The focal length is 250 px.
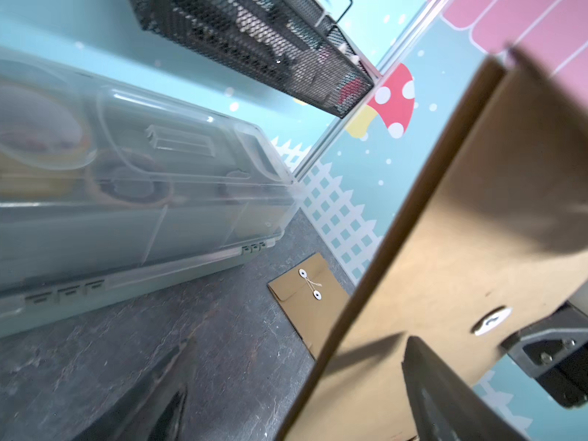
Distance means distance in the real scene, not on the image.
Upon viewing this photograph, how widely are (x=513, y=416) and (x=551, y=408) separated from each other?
0.290 ft

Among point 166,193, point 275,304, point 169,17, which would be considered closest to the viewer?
point 169,17

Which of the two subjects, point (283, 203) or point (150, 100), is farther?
point (283, 203)

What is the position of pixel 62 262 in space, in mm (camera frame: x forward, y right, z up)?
(225, -206, -35)

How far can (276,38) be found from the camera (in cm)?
27.6

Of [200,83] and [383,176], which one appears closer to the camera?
[200,83]

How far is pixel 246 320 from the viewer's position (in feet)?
1.550

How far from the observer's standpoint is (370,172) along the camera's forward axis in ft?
2.606

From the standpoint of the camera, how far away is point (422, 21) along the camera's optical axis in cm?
64.9

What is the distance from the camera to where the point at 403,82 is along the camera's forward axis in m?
0.712

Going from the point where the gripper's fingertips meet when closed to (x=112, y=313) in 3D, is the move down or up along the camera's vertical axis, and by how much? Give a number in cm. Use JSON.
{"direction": "down", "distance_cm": 7.2}

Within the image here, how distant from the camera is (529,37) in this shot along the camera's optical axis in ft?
1.797

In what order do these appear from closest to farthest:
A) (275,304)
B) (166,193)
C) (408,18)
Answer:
(166,193), (275,304), (408,18)

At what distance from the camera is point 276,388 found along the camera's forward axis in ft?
1.410

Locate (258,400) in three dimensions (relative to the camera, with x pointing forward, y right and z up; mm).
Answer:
(399, -56, -267)

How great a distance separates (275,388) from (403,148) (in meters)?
0.665

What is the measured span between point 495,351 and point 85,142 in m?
0.391

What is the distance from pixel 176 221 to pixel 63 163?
103mm

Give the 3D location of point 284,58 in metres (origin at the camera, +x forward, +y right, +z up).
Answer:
(0.299, -0.011, 0.186)

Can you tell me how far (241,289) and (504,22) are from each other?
845mm

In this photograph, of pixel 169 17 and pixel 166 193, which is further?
pixel 166 193

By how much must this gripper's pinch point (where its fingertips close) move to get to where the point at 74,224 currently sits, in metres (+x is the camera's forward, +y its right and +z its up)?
(0.109, -0.182, 0.045)

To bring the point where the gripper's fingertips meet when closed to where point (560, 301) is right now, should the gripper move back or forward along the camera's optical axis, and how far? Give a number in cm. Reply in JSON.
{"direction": "forward", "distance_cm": 8.9}

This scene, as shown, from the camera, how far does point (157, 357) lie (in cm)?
35.1

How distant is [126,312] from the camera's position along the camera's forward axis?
0.360m

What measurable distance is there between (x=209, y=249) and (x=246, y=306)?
6.96 inches

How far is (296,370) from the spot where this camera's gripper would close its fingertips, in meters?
0.436
